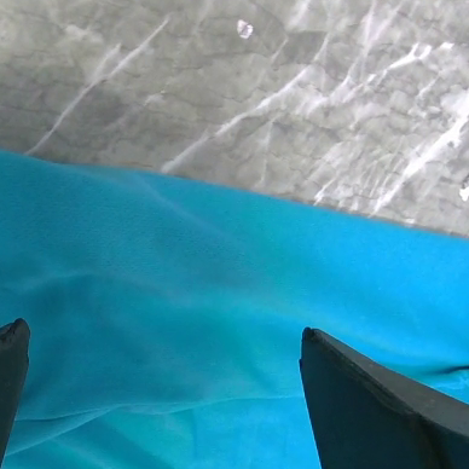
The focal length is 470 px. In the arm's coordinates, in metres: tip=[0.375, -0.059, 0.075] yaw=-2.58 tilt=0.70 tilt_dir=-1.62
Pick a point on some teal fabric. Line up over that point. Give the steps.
Teal fabric: at (168, 294)
Where the gripper would land: (108, 282)
Gap right in the picture: about 0.028 m
Gap up in the picture: about -0.010 m
Picture right, in the arm's axes = (cos(yaw), sin(yaw)) = (cos(-2.58), sin(-2.58)) = (-0.846, -0.533)
Picture up, in the arm's axes = (-sin(yaw), cos(yaw)) = (0.533, -0.846)
Move = gap right * picture right + gap up * picture up = 0.028 * (-0.846, -0.533) + (-0.010) * (0.533, -0.846) = (-0.029, -0.006) m
Goal = tip + move = (0.375, -0.059) + (-0.029, -0.006) = (0.346, -0.065) m
Distance to move = sqrt((-0.029)^2 + (-0.006)^2) = 0.030 m
Lined up to begin with (within 0.02 m)? 0.030 >= 0.02, so no
